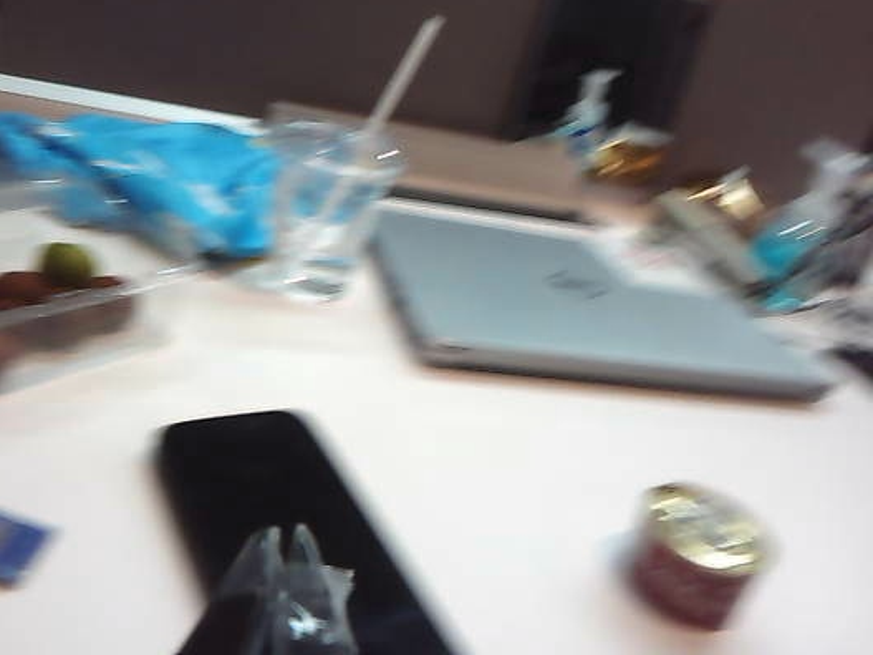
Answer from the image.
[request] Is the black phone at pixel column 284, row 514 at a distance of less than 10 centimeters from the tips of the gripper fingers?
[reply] No
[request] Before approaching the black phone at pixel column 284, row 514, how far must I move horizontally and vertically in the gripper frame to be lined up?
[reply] Left by 2.3 centimeters, down by 16.9 centimeters
